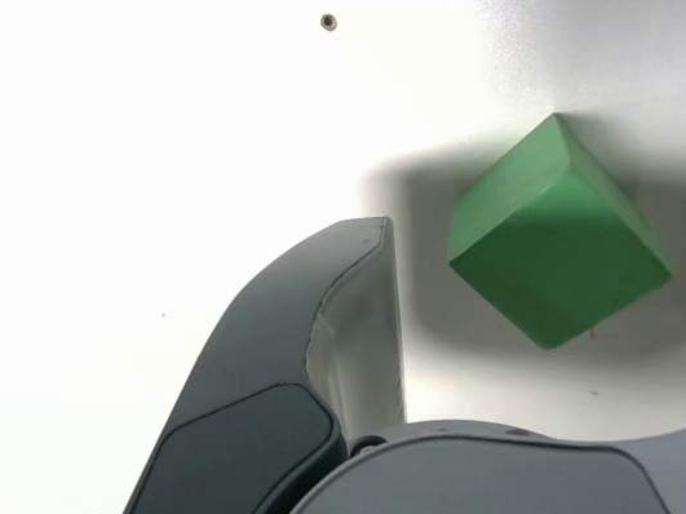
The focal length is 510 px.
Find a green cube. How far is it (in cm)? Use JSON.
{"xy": [550, 242], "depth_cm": 12.2}
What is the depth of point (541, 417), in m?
0.212
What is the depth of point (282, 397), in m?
0.074
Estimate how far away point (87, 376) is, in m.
0.247
